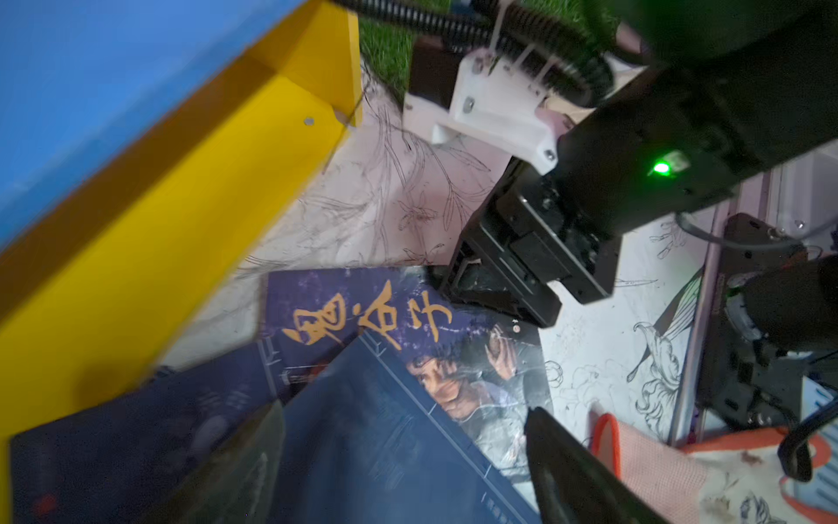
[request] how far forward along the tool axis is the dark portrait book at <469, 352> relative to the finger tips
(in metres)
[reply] Roughly 0.11 m ahead of the tips.
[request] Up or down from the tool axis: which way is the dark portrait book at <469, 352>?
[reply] Shift down.
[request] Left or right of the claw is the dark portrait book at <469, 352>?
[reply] I'd say right.
